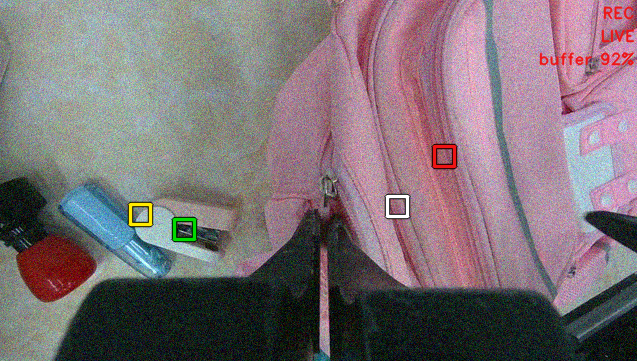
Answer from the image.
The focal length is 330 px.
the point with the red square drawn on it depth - 0.162 m
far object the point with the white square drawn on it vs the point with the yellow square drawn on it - the point with the yellow square drawn on it
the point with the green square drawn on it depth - 0.233 m
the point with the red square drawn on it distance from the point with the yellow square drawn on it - 0.195 m
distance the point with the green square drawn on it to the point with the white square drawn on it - 0.156 m
